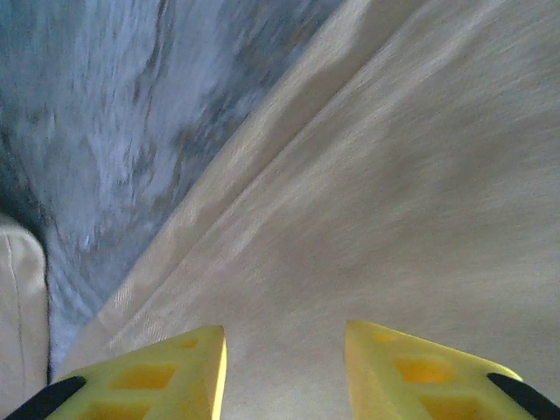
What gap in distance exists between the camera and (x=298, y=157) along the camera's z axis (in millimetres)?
117

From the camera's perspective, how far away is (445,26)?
0.089 m

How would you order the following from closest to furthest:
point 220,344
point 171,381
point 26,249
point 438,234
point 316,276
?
point 171,381
point 220,344
point 438,234
point 316,276
point 26,249

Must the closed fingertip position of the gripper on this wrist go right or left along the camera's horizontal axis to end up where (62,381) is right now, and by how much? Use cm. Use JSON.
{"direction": "left", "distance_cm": 4.3}

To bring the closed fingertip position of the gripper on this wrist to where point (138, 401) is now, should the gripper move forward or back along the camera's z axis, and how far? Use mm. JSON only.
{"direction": "back", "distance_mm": 35}

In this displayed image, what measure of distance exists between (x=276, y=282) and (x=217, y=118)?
0.067 meters

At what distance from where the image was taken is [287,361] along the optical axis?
14.8 cm

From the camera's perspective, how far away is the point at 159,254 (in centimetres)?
15.8

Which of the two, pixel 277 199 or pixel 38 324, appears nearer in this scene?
pixel 277 199

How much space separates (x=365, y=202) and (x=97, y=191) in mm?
124

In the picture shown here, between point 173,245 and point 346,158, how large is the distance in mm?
87

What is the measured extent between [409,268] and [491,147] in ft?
0.146

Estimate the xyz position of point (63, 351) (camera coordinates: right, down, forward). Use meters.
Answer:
(-0.142, 0.092, 0.221)

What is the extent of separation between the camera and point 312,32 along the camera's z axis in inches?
4.03

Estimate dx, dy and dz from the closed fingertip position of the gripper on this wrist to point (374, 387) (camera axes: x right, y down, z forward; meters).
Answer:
(0.017, -0.002, -0.028)

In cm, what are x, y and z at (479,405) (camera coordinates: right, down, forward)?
(3.3, 3.3, 5.7)

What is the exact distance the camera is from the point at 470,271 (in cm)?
10.7

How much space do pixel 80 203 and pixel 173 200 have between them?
0.196 ft

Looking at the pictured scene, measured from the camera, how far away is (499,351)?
111 mm

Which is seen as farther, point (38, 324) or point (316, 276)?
point (38, 324)

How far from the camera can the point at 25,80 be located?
15.6 centimetres

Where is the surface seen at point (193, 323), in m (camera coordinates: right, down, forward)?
(-0.042, 0.054, 0.163)

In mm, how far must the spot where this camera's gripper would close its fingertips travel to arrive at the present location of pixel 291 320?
48

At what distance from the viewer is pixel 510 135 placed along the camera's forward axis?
9.1 cm

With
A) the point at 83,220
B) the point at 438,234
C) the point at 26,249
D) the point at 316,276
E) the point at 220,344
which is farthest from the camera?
the point at 26,249

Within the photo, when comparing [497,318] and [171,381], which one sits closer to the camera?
[171,381]

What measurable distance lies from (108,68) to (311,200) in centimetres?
9.8
